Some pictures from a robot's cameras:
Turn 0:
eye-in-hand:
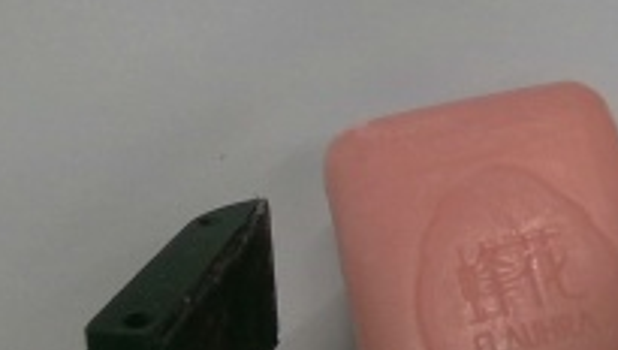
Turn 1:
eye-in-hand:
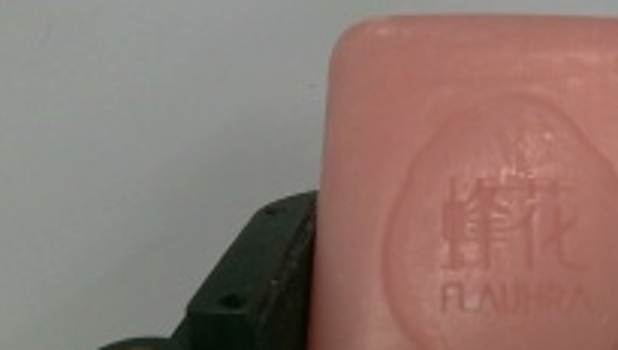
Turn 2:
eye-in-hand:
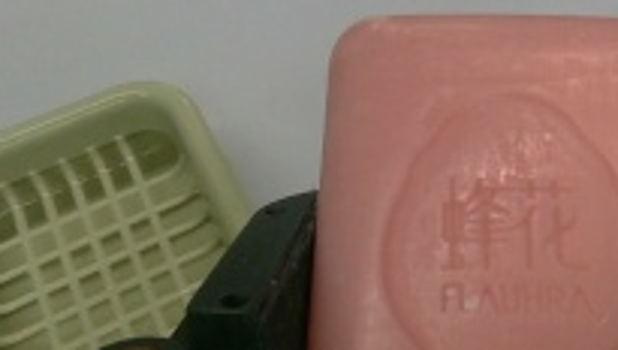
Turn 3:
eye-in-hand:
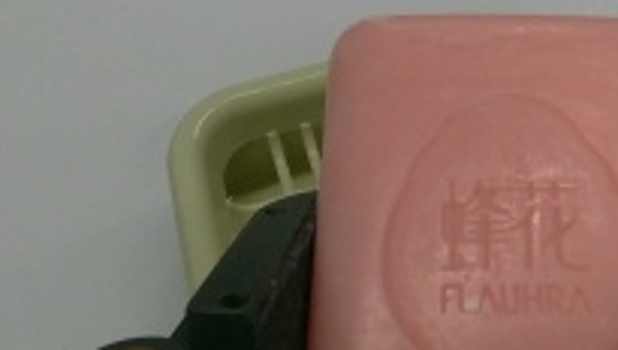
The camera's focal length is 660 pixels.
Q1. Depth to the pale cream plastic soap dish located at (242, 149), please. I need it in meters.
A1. 0.173 metres.

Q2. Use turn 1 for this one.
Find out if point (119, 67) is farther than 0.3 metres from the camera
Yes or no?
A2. No.

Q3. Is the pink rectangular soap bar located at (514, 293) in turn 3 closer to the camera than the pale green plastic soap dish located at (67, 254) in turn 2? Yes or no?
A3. Yes.

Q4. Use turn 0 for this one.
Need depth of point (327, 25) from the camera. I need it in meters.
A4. 0.161 metres.

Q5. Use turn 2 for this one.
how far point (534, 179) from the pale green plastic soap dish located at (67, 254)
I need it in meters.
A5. 0.159 metres.

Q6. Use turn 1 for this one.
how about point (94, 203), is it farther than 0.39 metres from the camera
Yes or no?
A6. No.

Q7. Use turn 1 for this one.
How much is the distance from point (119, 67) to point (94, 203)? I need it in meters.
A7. 0.043 metres.

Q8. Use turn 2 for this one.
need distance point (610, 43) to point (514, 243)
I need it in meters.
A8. 0.032 metres.

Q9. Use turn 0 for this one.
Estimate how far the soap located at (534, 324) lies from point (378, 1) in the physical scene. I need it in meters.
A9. 0.097 metres.

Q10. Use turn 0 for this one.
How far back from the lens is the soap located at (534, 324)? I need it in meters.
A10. 0.092 metres.

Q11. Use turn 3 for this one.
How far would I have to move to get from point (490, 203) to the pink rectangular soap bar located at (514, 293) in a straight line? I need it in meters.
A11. 0.012 metres.

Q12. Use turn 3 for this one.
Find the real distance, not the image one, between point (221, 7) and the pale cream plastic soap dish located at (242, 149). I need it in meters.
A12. 0.075 metres.

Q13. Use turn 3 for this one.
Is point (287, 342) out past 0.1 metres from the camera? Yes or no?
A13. No.

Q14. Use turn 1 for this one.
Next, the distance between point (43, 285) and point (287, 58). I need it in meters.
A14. 0.086 metres.

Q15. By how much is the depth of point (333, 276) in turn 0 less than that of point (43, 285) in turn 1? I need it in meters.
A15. 0.041 metres.

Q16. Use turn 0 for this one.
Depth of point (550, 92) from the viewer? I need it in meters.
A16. 0.110 metres.

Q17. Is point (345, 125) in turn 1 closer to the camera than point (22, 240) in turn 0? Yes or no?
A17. Yes.

